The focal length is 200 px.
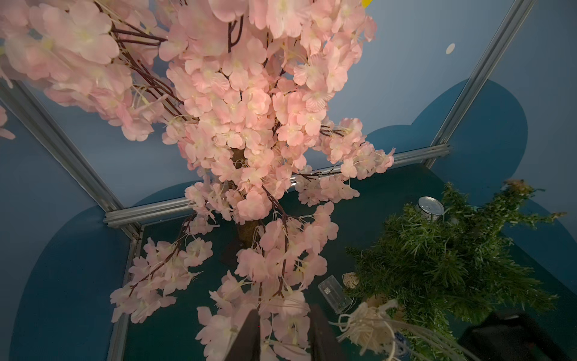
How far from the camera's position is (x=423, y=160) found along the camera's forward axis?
84.7cm

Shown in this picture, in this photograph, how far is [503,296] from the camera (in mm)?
253

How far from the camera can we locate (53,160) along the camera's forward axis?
45.1cm

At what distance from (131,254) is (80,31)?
60.8cm

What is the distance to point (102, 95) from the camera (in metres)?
0.177

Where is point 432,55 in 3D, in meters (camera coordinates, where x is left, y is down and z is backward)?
(-0.423, -0.370, -0.577)

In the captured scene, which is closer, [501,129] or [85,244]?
[85,244]

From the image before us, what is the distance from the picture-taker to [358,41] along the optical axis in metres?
0.253

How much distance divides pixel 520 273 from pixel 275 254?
29.5 centimetres

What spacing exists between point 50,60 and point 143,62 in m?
0.107

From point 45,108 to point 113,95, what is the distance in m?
0.396

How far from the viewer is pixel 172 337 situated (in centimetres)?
45.3

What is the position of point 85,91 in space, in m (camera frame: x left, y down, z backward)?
(0.159, -0.077, -0.161)

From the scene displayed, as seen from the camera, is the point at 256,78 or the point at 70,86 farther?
the point at 256,78

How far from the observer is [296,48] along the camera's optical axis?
0.771ft

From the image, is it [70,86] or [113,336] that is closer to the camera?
[70,86]

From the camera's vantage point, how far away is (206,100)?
0.230m

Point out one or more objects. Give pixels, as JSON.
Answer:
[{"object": "clear box", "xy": [333, 292]}]
